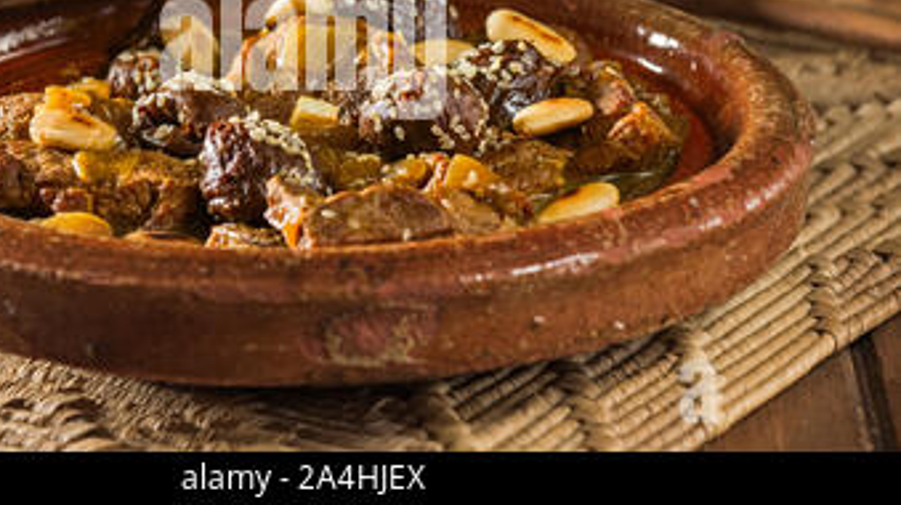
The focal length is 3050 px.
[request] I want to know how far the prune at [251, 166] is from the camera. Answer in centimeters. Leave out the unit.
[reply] 80.8
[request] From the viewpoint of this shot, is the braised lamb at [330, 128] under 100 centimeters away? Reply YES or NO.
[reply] YES
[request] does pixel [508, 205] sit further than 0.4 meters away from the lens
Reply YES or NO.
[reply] YES
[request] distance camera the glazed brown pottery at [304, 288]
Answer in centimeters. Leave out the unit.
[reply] 75.2
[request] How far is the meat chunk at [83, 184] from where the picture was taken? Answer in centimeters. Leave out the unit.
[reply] 82.2
